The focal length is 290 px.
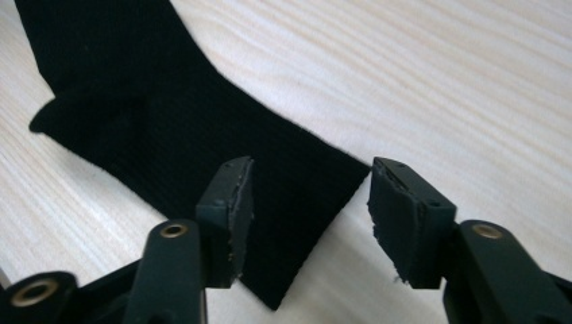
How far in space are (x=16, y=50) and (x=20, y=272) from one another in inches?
5.11

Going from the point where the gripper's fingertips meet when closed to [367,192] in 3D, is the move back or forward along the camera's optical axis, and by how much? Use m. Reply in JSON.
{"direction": "forward", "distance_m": 0.023}

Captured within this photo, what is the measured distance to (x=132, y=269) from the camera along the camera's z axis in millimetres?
64

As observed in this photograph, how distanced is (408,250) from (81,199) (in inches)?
5.77

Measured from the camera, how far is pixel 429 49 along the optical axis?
0.159 metres

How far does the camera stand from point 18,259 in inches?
5.24

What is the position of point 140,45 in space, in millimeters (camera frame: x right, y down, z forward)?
(-85, -68, 171)

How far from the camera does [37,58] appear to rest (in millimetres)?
170

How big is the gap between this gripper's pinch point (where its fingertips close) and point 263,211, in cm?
2.3

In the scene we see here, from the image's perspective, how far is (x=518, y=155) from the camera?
137mm

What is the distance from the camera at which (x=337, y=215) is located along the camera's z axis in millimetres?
133

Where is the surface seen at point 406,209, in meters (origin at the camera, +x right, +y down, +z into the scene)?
(0.031, 0.012, 0.074)

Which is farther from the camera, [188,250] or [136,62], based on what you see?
[136,62]

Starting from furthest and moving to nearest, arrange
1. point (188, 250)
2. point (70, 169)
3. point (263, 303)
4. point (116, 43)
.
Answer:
1. point (116, 43)
2. point (70, 169)
3. point (263, 303)
4. point (188, 250)

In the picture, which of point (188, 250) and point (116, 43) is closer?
point (188, 250)

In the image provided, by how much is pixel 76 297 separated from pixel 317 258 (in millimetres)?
91

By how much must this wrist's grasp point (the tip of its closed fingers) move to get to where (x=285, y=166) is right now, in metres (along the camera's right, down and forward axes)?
(-0.009, -0.004, 0.017)

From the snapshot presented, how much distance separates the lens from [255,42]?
0.166 metres

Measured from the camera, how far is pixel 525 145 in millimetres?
139

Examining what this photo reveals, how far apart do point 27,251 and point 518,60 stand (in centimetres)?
26.1

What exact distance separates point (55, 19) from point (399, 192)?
0.727 ft

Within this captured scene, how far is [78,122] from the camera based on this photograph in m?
0.145

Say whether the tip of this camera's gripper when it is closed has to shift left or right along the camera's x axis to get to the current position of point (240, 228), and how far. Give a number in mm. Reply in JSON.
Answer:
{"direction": "left", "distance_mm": 21}

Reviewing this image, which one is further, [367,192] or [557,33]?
[557,33]

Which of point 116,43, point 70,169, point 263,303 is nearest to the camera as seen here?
point 263,303

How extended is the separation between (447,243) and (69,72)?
7.88 inches

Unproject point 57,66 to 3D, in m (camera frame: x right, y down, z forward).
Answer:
(-0.131, -0.054, 0.167)
